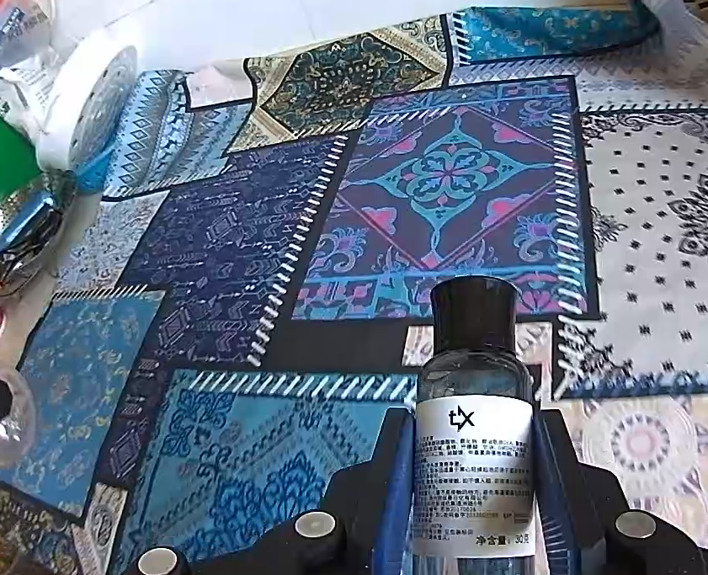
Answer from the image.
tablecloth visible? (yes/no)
Yes.
